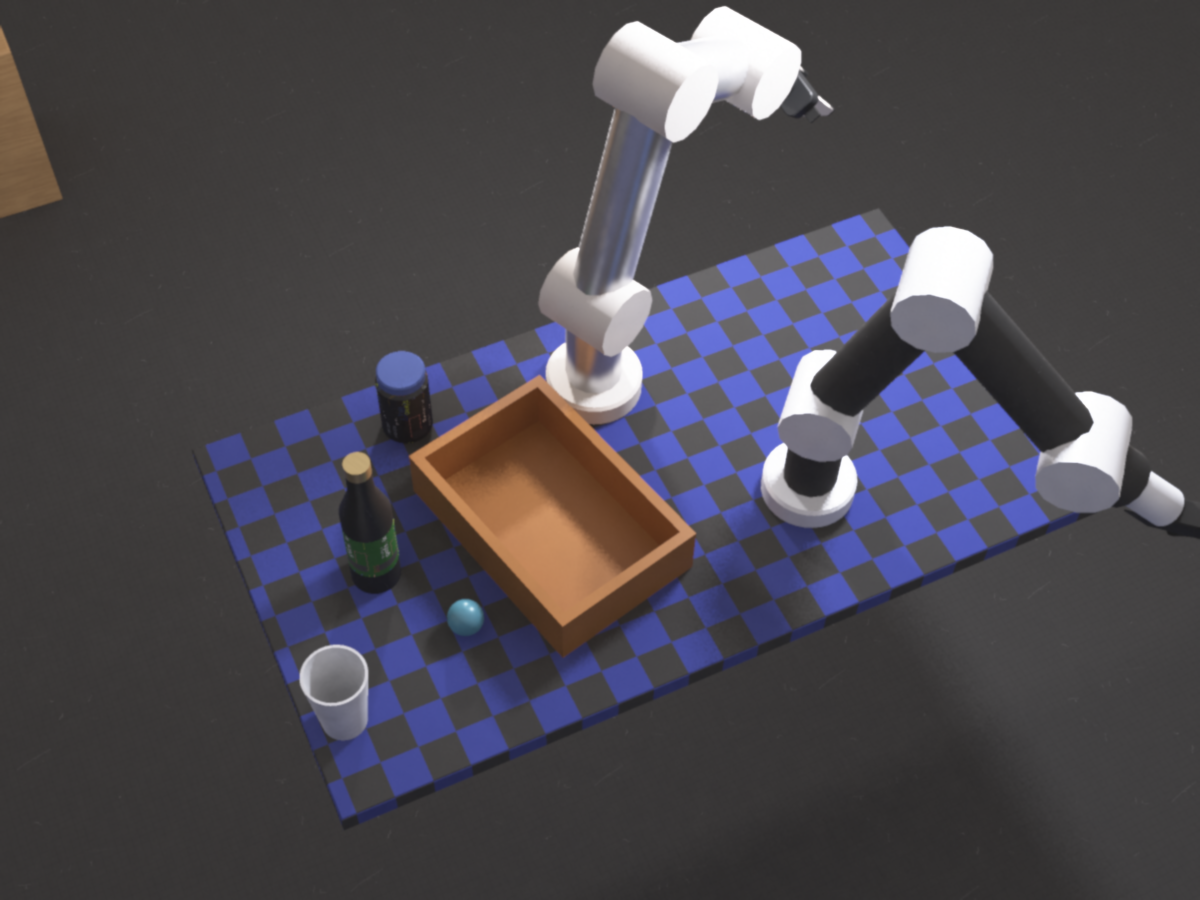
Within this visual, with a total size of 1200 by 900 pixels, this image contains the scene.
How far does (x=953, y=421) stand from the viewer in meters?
2.168

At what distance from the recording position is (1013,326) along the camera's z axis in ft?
5.721

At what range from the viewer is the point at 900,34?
3.549 meters

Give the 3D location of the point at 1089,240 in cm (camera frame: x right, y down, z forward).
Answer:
(93.7, -40.1, 321.9)

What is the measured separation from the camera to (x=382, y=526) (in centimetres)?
190.3

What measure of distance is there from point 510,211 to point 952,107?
93.9cm

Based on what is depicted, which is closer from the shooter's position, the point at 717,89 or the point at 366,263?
the point at 717,89

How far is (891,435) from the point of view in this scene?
2154 mm

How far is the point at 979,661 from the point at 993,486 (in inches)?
26.03

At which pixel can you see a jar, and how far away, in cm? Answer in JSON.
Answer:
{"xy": [403, 397], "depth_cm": 205.4}

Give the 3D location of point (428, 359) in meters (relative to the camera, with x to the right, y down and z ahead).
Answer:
(-0.309, -0.163, 3.030)

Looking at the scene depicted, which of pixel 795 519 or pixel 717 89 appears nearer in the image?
pixel 717 89

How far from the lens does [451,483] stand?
2098 millimetres

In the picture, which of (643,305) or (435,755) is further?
(643,305)

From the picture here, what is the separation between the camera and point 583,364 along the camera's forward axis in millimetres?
2098

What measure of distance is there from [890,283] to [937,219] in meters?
1.000

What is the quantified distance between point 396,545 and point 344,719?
22.7cm

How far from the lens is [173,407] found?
9.710 ft

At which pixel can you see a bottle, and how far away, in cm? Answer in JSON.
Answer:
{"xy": [368, 529], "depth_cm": 189.4}
